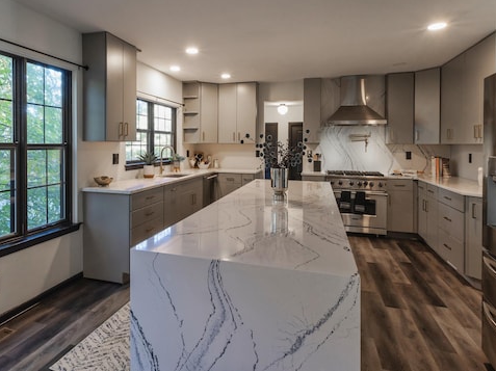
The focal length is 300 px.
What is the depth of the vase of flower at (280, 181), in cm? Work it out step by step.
Edge pixels: (279, 167), (279, 199)
Real span ≈ 23.7 cm
Span in pixels = 199 − 167 = 32 px
Distance = focal length × real span ÷ span in pixels = 300 × 23.7 ÷ 32 = 222.2 cm
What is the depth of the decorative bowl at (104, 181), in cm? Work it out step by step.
Edge pixels: (93, 179), (113, 179)
Real span ≈ 20.8 cm
Span in pixels = 113 − 93 = 20 px
Distance = focal length × real span ÷ span in pixels = 300 × 20.8 ÷ 20 = 312.0 cm
